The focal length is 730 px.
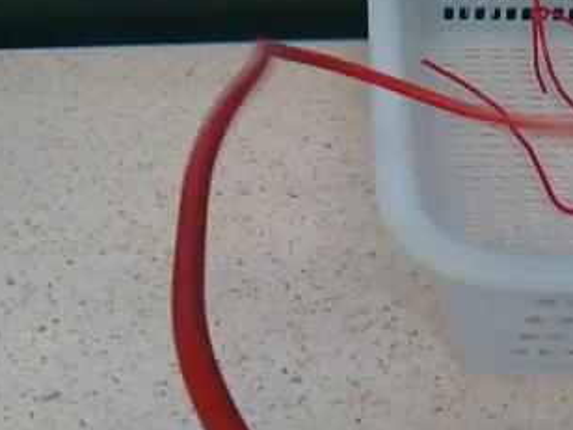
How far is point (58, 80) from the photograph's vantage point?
0.486m

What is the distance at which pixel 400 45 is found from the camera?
29.4 cm

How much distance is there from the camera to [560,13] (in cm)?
47.3

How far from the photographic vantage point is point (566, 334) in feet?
0.805

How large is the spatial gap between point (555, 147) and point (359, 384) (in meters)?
0.189

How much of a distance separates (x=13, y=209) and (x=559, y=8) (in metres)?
0.357

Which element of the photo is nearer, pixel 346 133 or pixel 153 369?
pixel 153 369

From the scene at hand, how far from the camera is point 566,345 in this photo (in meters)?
0.254

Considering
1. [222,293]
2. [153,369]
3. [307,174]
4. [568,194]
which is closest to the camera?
[153,369]

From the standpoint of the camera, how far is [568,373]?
0.918 feet

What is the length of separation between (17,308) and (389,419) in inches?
7.01

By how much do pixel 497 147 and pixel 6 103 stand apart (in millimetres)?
300

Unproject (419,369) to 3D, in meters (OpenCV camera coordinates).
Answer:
(0.056, 0.065, 0.301)

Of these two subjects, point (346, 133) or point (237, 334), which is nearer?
point (237, 334)

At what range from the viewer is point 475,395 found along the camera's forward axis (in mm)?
289

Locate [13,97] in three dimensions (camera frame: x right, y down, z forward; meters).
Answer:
(-0.169, -0.072, 0.474)

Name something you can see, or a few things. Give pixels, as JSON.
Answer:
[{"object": "red cable", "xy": [198, 311]}]

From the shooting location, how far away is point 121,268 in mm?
357
